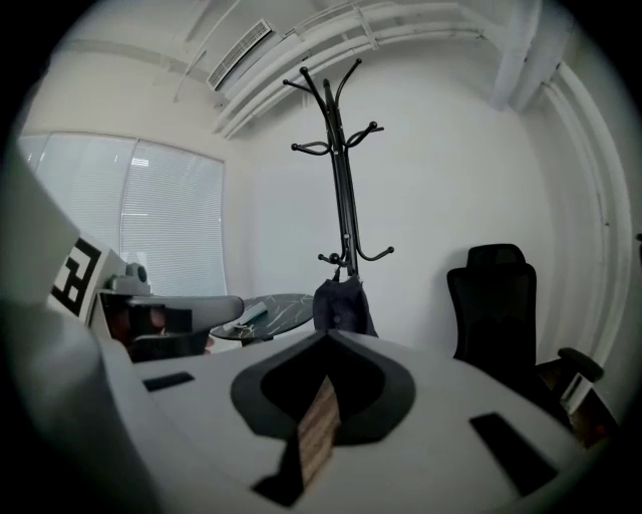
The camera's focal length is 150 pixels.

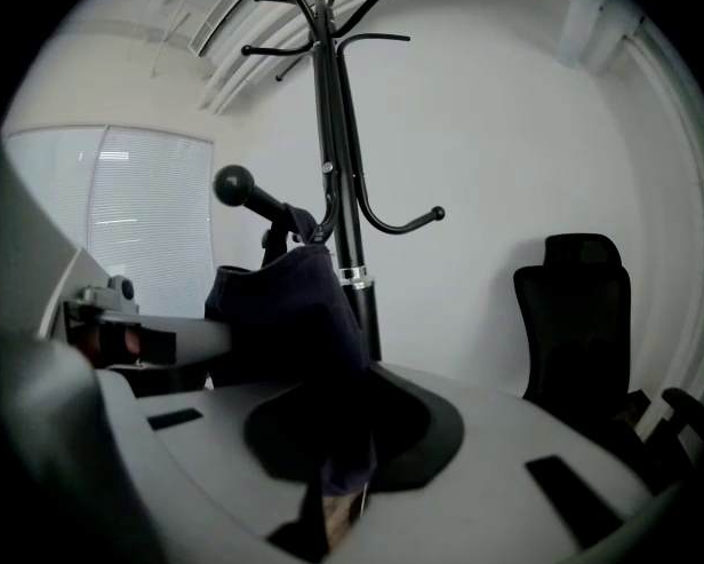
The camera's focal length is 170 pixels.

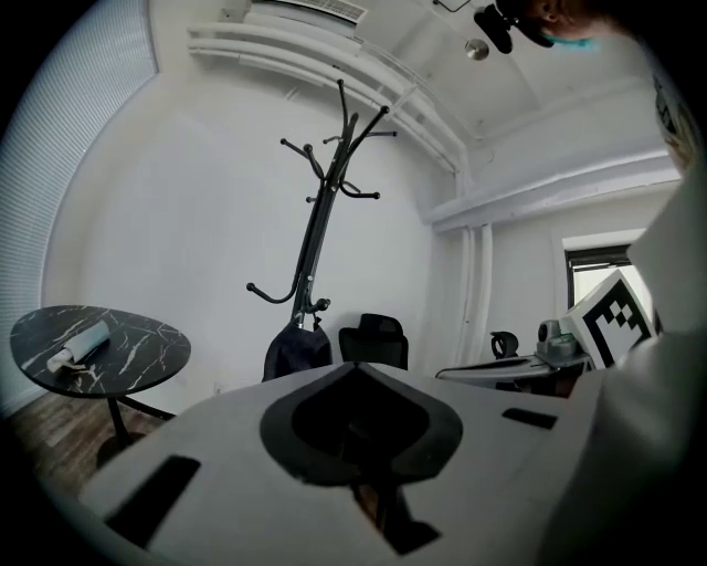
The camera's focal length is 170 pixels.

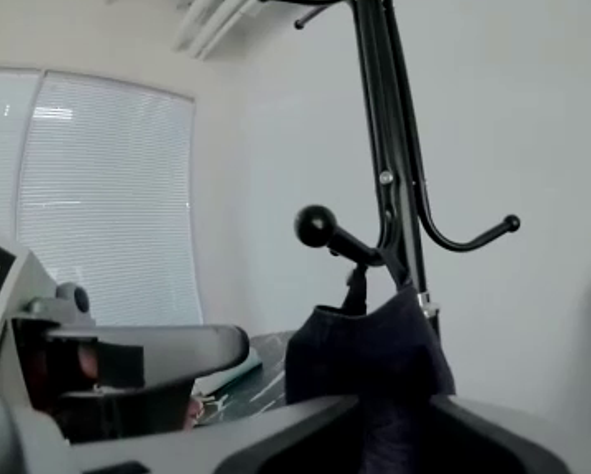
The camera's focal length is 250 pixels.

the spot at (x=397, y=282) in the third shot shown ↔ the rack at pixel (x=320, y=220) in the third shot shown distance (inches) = 42.6
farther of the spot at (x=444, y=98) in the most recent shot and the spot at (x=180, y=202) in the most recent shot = spot at (x=180, y=202) in the most recent shot
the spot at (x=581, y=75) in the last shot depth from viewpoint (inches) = 14.9
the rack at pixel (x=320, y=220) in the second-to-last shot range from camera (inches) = 15.7
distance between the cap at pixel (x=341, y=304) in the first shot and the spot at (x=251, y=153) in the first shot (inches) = 88.9
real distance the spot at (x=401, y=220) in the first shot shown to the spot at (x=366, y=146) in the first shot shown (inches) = 24.4
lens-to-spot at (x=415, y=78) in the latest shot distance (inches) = 32.7
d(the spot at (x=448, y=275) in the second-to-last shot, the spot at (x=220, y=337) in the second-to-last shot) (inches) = 76.1
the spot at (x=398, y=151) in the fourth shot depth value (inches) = 8.4
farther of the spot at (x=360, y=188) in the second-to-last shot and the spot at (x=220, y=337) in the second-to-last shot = spot at (x=360, y=188) in the second-to-last shot
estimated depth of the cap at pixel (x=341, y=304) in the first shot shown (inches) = 12.6
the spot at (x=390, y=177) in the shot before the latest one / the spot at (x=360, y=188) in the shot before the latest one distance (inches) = 15.5
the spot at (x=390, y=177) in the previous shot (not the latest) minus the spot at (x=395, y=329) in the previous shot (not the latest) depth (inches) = 10.1
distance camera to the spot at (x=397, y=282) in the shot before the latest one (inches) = 53.9
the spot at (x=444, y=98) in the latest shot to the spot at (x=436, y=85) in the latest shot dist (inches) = 2.8
